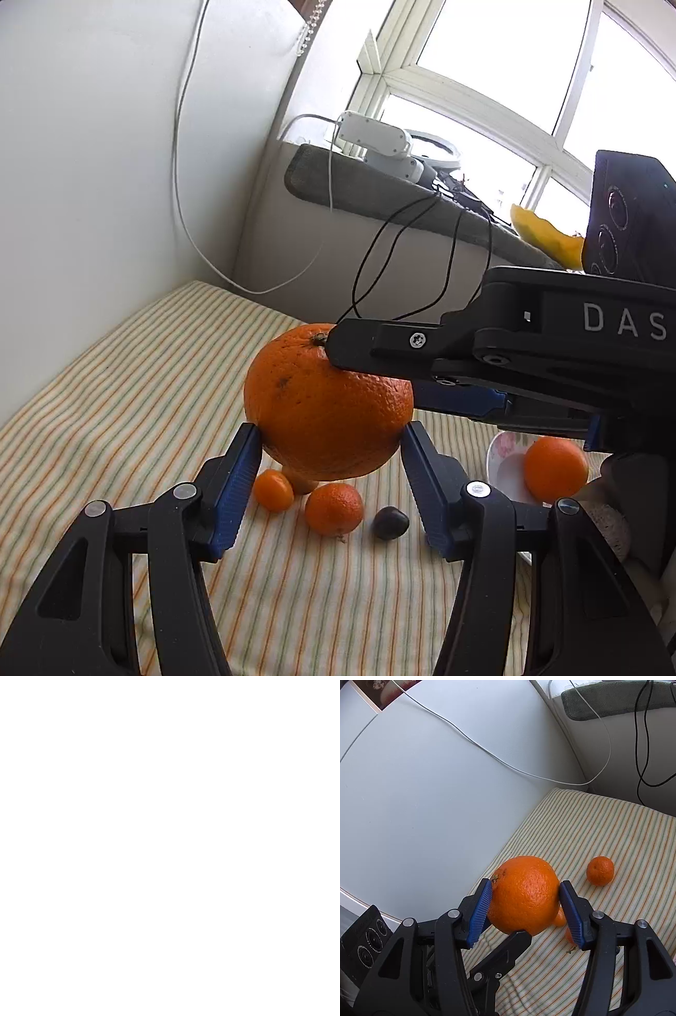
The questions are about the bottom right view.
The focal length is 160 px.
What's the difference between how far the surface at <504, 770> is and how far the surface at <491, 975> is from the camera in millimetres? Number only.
212
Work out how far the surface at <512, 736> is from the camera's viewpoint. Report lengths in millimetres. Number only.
269
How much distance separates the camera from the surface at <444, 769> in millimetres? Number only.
235
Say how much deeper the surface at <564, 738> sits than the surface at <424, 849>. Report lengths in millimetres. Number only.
63
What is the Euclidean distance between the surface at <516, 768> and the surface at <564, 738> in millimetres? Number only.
182
